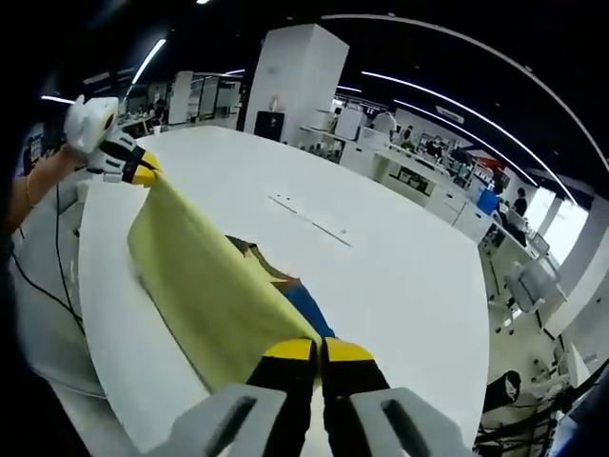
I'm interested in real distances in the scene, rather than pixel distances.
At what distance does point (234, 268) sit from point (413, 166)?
2.58 metres

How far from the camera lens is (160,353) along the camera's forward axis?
181mm

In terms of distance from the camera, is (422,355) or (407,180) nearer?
(422,355)

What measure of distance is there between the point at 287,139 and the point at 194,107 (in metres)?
3.96

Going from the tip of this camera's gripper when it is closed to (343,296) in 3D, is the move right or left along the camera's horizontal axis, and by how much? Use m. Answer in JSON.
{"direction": "right", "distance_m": 0.040}

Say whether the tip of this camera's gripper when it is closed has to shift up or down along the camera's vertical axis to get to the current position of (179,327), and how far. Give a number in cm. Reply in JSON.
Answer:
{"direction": "down", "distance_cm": 5.1}

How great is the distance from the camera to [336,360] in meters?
0.09

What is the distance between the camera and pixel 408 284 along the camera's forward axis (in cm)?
41.3

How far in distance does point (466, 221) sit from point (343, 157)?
162.5cm

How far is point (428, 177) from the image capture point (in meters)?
1.87

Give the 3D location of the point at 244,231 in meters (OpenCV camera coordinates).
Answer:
(-0.156, -0.027, 0.426)

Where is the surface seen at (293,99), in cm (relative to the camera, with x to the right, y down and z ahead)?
(-30.6, -208.7, 234.9)

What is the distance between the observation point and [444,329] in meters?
0.33

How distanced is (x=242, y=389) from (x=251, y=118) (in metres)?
3.64

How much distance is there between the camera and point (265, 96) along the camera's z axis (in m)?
2.49

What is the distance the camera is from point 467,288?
1.489 ft

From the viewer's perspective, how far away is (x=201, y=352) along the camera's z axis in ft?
0.59

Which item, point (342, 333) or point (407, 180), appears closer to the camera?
point (342, 333)

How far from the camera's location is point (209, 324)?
0.17 metres

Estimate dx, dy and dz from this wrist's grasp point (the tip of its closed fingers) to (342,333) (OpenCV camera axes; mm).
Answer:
(32, 86, 165)

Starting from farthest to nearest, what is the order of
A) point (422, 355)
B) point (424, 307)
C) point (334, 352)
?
point (424, 307)
point (422, 355)
point (334, 352)

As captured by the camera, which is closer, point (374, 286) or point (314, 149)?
point (374, 286)

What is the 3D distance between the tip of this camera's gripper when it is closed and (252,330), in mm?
63

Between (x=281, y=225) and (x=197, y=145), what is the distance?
2.881 feet

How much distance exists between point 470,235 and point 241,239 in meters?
2.32

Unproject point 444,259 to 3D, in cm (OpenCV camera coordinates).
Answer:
(40.7, 4.9, 53.4)

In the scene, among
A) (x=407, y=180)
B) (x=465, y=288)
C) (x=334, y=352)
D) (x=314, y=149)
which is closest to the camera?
(x=334, y=352)
